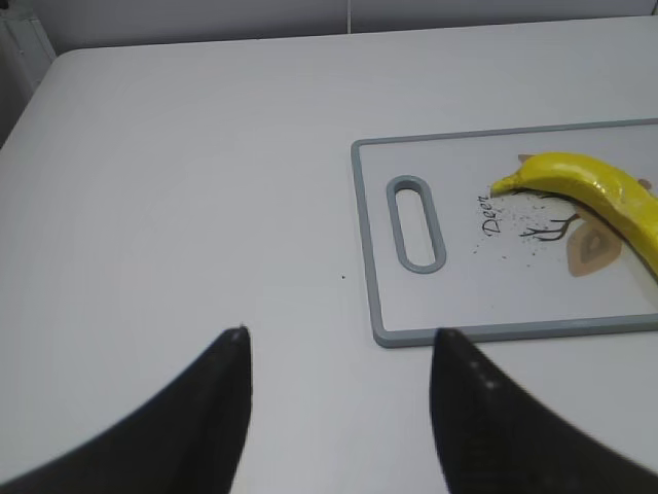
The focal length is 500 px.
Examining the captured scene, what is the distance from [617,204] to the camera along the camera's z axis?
41.8 centimetres

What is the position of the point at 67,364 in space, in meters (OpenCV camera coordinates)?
(-0.200, 0.100, 0.384)

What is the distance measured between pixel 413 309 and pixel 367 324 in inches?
1.50

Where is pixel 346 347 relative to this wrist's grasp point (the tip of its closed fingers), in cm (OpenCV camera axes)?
(0.9, 5.4, 26.0)

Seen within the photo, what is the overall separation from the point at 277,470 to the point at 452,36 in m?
0.558

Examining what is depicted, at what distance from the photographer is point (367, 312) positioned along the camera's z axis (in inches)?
15.67

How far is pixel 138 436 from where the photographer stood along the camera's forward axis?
7.4cm

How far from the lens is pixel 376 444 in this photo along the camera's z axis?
1.093ft

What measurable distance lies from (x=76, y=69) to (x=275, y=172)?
350mm

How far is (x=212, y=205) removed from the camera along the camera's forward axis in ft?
1.594

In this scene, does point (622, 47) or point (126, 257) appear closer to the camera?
point (126, 257)

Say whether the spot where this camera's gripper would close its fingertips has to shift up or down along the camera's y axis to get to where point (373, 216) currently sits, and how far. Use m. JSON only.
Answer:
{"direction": "up", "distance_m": 0.047}

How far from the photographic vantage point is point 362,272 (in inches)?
16.69

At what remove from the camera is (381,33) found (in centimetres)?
67.4

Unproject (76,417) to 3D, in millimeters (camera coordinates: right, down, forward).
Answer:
(-179, 130, 357)

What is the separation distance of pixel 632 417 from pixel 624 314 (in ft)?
0.258

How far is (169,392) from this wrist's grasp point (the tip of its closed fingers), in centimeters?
4.5

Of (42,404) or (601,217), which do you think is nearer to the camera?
(42,404)

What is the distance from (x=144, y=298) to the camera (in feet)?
1.375

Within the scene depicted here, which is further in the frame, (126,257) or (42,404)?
(126,257)

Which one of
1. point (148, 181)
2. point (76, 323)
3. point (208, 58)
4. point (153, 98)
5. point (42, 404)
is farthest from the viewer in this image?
point (208, 58)

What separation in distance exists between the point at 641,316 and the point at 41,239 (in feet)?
1.669

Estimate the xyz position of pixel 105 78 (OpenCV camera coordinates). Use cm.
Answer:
(-28.7, -19.4, 64.4)

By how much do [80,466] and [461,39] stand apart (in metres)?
0.679

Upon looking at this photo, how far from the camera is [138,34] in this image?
0.695m

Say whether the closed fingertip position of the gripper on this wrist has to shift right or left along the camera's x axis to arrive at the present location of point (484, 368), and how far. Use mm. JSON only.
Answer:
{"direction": "right", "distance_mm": 27}

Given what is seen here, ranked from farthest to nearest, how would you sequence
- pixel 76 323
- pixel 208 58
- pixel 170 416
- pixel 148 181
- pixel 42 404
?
1. pixel 208 58
2. pixel 148 181
3. pixel 76 323
4. pixel 42 404
5. pixel 170 416
